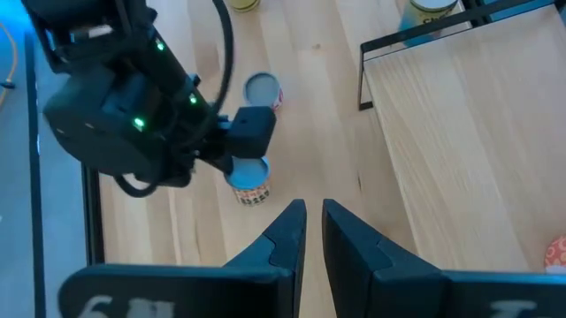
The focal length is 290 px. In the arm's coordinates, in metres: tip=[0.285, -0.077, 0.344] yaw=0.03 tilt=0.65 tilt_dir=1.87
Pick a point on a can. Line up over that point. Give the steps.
Can: at (248, 179)
Going straight down, the gripper lands at: (334, 230)
Gap right in the picture ≈ -0.117 m
Gap up in the picture ≈ 0.073 m
Picture right, in the arm's axes = (cos(yaw), sin(yaw)) = (cos(0.03), sin(0.03)) = (1.000, 0.030)
Picture up, in the arm's axes = (-sin(yaw), cos(yaw)) = (-0.030, 1.000)
Move = gap right · picture right + gap up · picture up = -0.117 · (1.000, 0.030) + 0.073 · (-0.030, 1.000) = (-0.119, 0.069) m
New position = tip + move = (0.285, -0.077) + (-0.119, 0.069) = (0.166, -0.008) m
Length of the move = √((-0.119)² + 0.069²) = 0.138 m
Lined up to begin with (within 0.02 m)? 0.138 ≥ 0.02, so no
